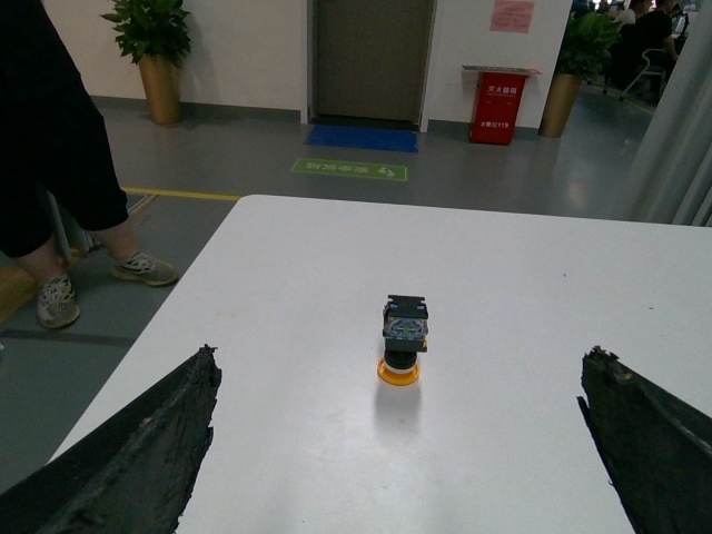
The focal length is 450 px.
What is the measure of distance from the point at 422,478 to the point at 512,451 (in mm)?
74

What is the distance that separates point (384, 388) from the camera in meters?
0.38

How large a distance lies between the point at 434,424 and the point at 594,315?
257 millimetres

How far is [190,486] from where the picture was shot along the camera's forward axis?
88mm

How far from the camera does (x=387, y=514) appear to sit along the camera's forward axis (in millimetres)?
283

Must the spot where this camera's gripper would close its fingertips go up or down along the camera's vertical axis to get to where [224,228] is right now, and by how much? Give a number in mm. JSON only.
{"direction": "up", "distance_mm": 88}

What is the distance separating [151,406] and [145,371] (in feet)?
1.18

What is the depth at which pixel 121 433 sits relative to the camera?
0.07 m

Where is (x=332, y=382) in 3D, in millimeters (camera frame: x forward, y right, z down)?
(386, -21, 94)

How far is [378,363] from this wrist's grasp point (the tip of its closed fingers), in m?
0.31

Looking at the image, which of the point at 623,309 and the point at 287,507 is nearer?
the point at 287,507

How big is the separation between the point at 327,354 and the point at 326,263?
0.583ft

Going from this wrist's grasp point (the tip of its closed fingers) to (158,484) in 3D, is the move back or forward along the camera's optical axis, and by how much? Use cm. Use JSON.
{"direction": "back", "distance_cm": 2.6}

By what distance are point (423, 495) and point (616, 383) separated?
243mm

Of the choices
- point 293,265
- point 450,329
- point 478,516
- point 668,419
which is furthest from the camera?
point 293,265

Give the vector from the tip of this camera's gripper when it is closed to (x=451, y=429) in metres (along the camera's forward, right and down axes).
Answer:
(0.241, 0.065, 0.099)

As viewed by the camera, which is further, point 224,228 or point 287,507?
point 224,228

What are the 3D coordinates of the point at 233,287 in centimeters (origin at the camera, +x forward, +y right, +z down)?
(51.8, -14.3, 1.6)

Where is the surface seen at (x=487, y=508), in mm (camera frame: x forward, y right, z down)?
(287, 86, 153)

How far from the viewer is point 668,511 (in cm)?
7.6

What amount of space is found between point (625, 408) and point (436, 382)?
1.021 ft

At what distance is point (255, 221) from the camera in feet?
2.21

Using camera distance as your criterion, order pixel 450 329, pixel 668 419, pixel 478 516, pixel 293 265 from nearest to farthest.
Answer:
pixel 668 419
pixel 478 516
pixel 450 329
pixel 293 265

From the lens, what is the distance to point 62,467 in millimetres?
64

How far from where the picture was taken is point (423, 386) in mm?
383

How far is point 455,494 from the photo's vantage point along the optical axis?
296mm

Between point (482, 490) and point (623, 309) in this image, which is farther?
point (623, 309)
